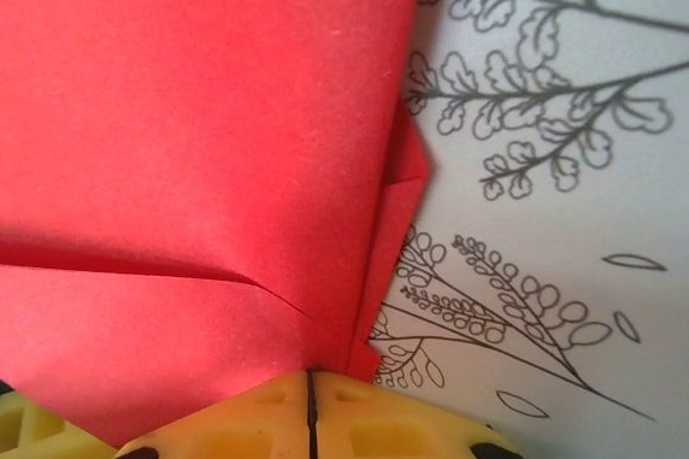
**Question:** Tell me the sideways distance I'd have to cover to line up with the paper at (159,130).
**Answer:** 0.9 inches left, roughly.

